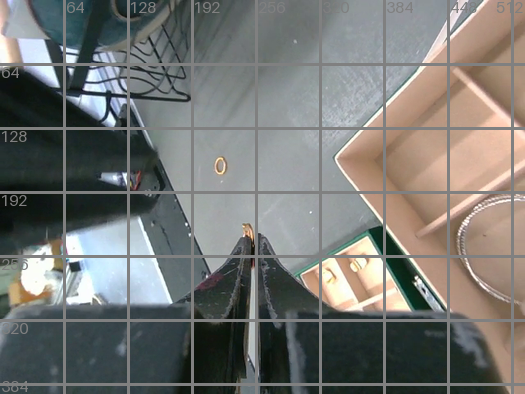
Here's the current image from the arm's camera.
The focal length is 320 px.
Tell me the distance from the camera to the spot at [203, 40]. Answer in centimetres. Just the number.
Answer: 42.0
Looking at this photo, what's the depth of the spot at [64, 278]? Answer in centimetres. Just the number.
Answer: 86.6
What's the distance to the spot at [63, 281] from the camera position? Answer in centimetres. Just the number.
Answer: 87.0
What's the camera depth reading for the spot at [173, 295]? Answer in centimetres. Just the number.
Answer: 51.5
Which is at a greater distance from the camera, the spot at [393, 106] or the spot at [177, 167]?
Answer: spot at [177, 167]
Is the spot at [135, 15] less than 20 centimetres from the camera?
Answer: No.
